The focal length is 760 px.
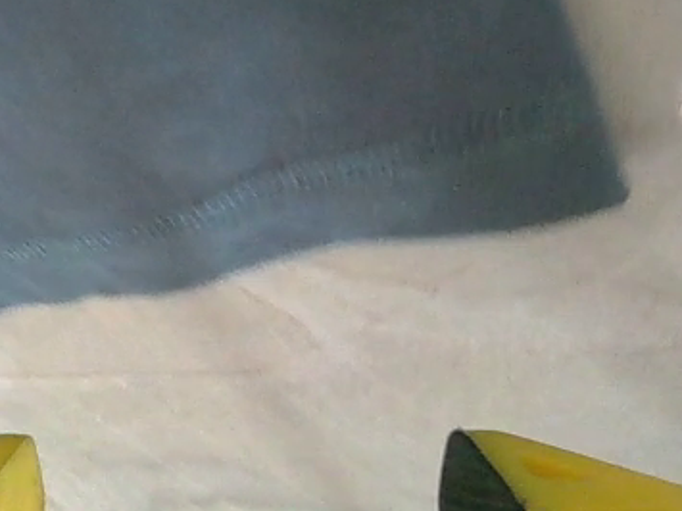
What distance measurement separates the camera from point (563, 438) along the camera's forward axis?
16.0cm

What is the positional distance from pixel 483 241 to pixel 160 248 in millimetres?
64

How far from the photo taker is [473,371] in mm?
155

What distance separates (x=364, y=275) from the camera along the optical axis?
0.147 meters

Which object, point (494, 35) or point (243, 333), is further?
point (243, 333)

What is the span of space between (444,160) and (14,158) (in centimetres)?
8.7

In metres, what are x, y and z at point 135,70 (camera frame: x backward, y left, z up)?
(-0.130, 0.037, 0.033)

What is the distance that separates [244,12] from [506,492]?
0.080 m

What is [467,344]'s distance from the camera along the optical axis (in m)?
0.151

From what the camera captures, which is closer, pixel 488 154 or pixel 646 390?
pixel 488 154

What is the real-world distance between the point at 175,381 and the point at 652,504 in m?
0.122

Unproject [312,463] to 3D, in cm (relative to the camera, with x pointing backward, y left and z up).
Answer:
(-18.5, 0.7, -4.9)

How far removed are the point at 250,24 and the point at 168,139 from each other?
3.0 centimetres

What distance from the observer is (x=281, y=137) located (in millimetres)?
131

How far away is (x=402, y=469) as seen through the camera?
17.8 centimetres

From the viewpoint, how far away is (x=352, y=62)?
12.0 cm

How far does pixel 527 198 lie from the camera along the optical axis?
0.423ft

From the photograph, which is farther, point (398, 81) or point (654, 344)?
point (654, 344)

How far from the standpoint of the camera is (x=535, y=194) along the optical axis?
0.420ft

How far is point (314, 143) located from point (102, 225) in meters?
0.053

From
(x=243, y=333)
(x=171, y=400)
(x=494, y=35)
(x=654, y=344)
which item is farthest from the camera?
(x=171, y=400)

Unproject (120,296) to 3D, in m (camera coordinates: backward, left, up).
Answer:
(-0.166, 0.050, -0.009)

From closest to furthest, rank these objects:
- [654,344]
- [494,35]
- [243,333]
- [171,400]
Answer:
[494,35], [654,344], [243,333], [171,400]
